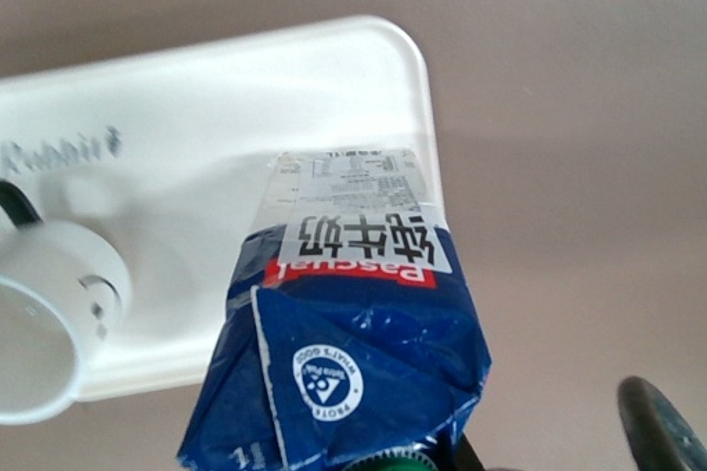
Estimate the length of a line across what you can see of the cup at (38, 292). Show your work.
True size ≈ 12.3 cm
Edges: (38, 214), (38, 420)
Size in the image = 420 - 214 = 206 px
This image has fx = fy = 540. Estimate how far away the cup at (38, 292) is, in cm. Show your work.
Distance = focal length · true size / size in the image = 540 · 12.3 / 206 = 32.2 cm
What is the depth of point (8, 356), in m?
0.308
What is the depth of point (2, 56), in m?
0.306
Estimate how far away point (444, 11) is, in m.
0.315
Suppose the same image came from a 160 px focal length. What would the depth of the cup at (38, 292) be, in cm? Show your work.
Distance = focal length · true size / size in the image = 160 · 12.3 / 206 = 9.6 cm
